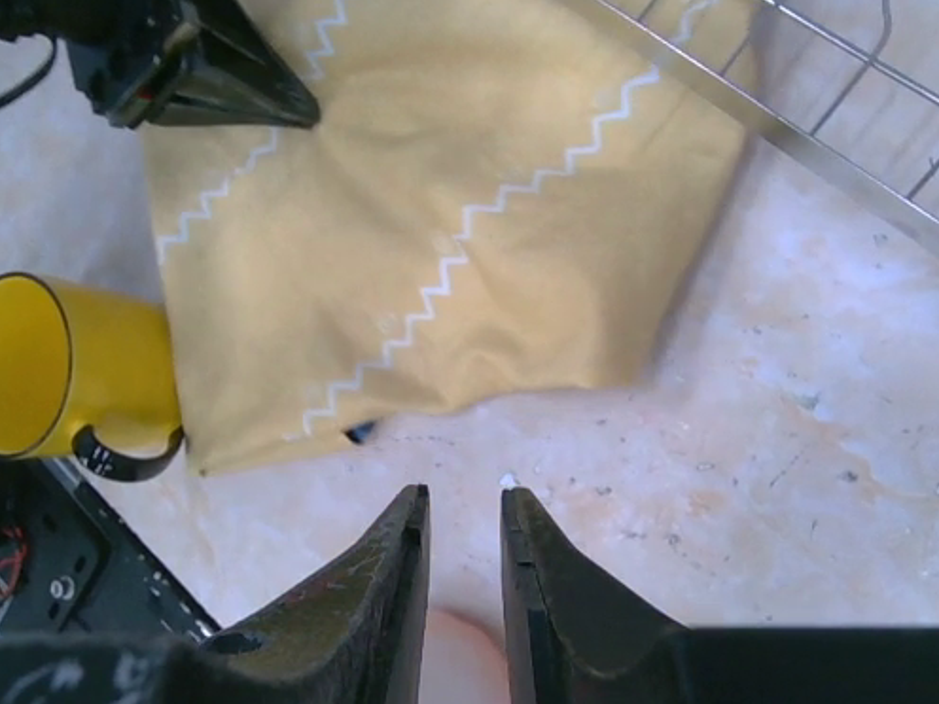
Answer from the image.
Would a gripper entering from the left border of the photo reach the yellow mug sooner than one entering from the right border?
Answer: Yes.
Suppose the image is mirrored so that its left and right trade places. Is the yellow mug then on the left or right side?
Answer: Right.
